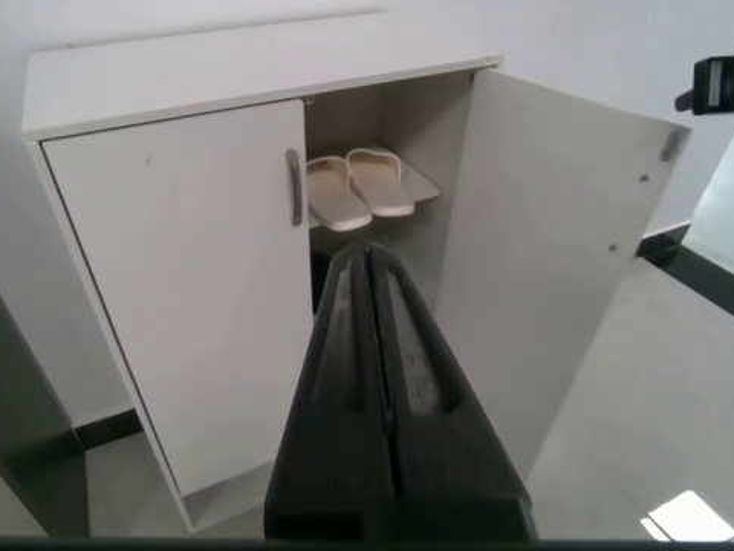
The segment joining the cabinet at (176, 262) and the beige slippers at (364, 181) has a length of 30.9 cm.
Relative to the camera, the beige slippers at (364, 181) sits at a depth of 72.8 cm.
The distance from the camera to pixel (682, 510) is 102.7 cm.
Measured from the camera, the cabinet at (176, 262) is 52.2 cm away.
